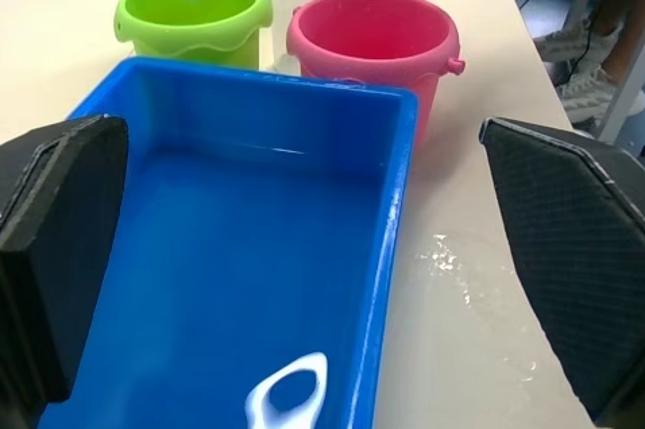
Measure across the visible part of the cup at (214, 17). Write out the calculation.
Actual size ~ 11.1 cm
Endpoints: (117, 5), (269, 25)
Apparent size = sqrt((269 - 117)**2 + (25 - 5)**2) = 153 px
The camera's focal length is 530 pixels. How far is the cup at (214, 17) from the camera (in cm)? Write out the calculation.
Depth = focal length * actual size / apparent size = 530 * 11.1 / 153 = 38.5 cm
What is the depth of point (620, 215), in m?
0.063
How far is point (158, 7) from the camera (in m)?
0.425
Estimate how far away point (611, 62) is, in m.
1.442
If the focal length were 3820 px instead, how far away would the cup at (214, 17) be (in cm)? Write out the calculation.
Depth = focal length * actual size / apparent size = 3820 * 11.1 / 153 = 277.1 cm
